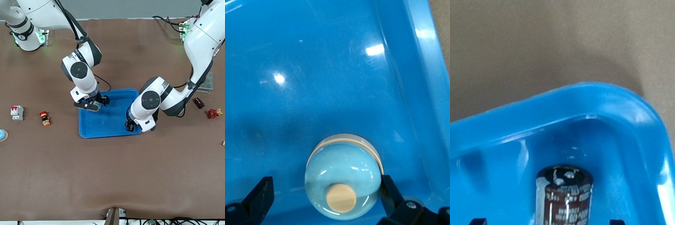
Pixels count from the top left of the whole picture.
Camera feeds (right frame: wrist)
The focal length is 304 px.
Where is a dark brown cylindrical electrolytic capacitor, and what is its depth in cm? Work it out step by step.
Position in the image: (565, 213)
Opposite edges: (536, 213), (588, 215)
Span in pixels = sqrt((588 - 536)^2 + (215 - 213)^2) = 52 px
Actual span: about 2.7 cm
Depth = focal length * actual span / span in pixels = 304 * 2.7 / 52 = 15.8 cm
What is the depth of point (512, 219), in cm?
18.5
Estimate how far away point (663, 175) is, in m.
0.137
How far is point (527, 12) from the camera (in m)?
0.150
